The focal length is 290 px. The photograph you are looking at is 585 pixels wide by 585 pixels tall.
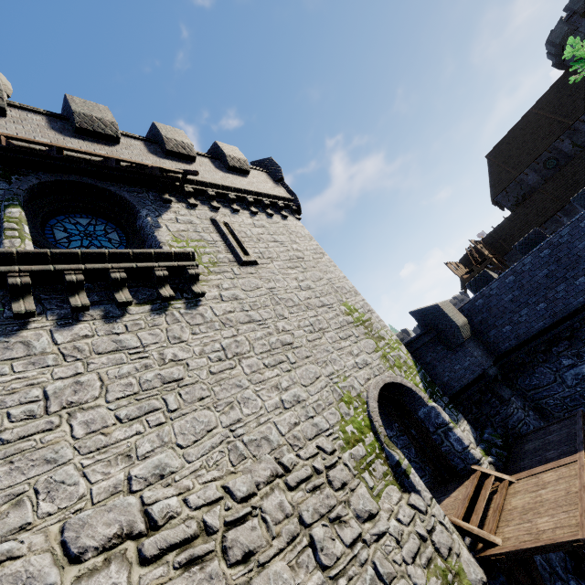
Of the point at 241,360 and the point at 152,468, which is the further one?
the point at 241,360

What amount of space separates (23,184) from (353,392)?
35.2 ft

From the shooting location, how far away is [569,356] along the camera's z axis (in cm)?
1167

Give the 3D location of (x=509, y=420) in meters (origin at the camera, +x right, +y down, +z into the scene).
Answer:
(8.44, 4.96, 11.37)

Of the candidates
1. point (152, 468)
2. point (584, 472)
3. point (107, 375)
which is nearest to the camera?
point (152, 468)

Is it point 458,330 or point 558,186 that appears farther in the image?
point 558,186

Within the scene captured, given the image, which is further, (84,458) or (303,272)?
(303,272)

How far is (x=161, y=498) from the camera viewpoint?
4.65 m

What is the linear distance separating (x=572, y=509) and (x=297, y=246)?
11364 millimetres

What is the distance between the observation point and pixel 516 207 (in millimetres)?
33156

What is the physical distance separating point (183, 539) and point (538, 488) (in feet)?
28.5

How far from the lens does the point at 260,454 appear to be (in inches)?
242

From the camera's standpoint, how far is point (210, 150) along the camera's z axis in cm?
1489

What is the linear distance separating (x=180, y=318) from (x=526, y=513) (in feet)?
31.6

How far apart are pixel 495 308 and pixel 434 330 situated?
2969 mm

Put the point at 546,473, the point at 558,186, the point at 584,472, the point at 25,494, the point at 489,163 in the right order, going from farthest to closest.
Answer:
the point at 489,163
the point at 558,186
the point at 546,473
the point at 584,472
the point at 25,494

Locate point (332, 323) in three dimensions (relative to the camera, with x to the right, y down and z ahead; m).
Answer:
(1.45, 1.12, 10.69)

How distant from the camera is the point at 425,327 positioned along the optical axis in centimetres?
1278

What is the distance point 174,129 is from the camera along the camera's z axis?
12914mm

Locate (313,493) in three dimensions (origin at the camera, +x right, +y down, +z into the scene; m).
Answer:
(0.43, 4.06, 5.92)

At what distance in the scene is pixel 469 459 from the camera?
30.7 feet

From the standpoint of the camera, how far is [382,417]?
37.0 feet

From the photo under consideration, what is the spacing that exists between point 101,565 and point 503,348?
14.7 meters
